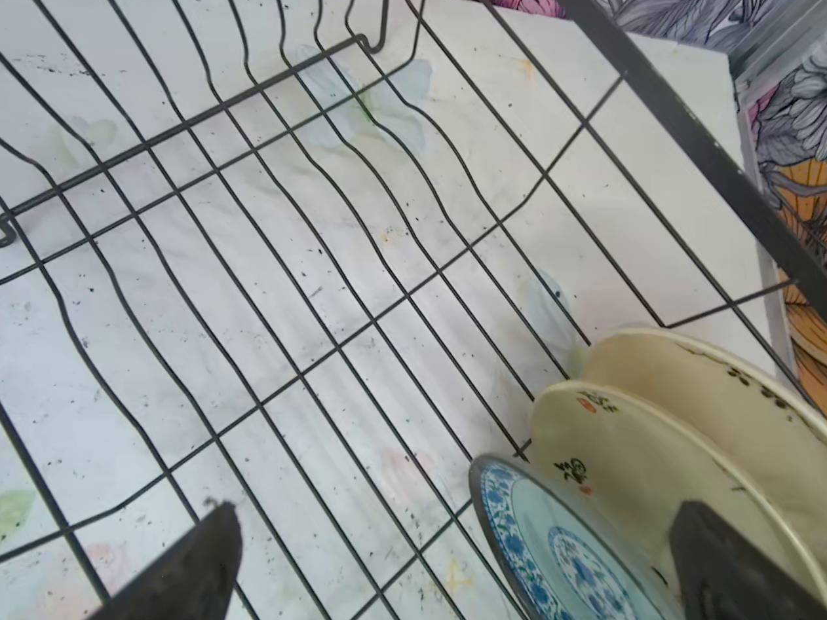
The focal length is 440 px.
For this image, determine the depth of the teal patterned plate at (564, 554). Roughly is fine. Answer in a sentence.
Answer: The range from the camera to the teal patterned plate at (564, 554) is 0.22 metres.
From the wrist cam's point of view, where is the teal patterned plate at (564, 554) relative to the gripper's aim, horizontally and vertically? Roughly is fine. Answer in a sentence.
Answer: Before approaching the teal patterned plate at (564, 554), the arm must first move 0.05 metres right and 0.12 metres down.
